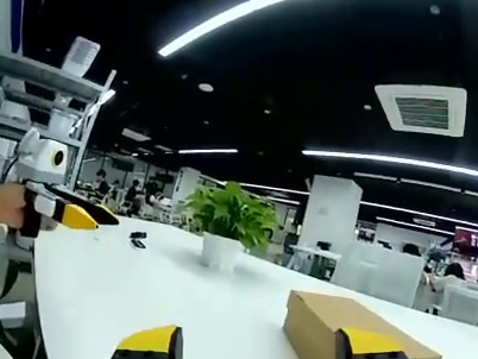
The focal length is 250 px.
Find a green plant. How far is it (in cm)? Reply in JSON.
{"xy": [226, 212], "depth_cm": 86.4}
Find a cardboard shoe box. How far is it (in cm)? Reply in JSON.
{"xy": [316, 316], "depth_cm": 36.0}
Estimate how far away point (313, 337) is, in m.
0.35
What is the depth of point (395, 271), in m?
1.08
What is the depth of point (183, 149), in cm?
535.0
